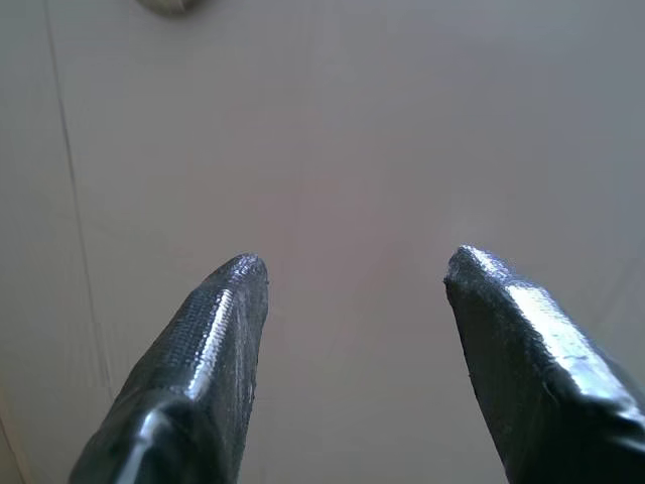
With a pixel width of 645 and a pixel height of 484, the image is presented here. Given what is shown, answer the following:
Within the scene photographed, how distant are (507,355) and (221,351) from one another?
1.86 inches

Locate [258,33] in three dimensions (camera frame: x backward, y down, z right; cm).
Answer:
(-23.8, -11.9, -3.8)

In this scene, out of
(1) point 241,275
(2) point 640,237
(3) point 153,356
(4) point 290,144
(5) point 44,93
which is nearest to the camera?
(3) point 153,356

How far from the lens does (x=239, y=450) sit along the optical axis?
74 mm

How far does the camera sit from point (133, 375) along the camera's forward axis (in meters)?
0.06

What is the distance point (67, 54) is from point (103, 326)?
265mm

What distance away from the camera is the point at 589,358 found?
0.06m

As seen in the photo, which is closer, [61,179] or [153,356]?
[153,356]

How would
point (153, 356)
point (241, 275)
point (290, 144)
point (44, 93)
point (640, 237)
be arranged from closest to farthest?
1. point (153, 356)
2. point (241, 275)
3. point (640, 237)
4. point (290, 144)
5. point (44, 93)

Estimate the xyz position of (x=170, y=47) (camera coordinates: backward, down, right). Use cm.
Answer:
(-26.1, -12.2, -9.8)

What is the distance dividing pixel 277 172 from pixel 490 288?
0.709 ft

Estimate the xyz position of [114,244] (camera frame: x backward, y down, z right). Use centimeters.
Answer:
(-36.8, 0.7, -18.9)

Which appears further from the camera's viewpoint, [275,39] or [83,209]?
[83,209]

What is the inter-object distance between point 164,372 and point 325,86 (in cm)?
21.1

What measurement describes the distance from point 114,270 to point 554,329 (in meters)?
0.40

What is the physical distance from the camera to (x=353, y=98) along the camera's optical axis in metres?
0.24

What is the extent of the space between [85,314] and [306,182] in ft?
1.03

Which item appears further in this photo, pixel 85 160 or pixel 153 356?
pixel 85 160

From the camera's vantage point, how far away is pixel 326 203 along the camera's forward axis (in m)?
0.27

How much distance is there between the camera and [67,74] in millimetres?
307

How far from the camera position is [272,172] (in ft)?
0.91

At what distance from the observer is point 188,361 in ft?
0.20

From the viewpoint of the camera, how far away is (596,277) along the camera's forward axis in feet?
0.74
